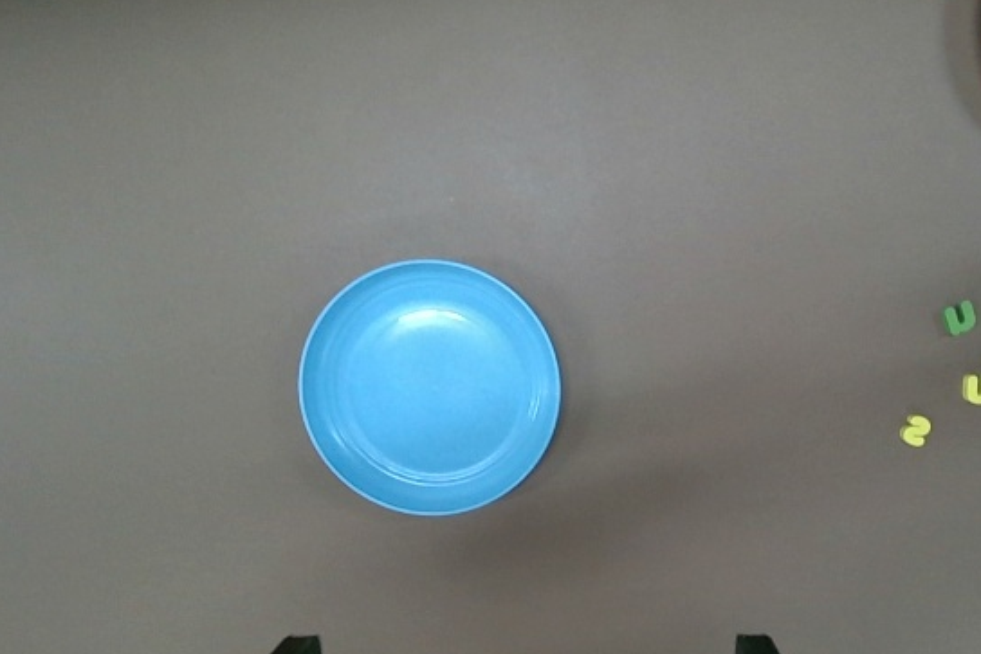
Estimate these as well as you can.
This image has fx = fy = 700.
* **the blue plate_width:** 20 centimeters
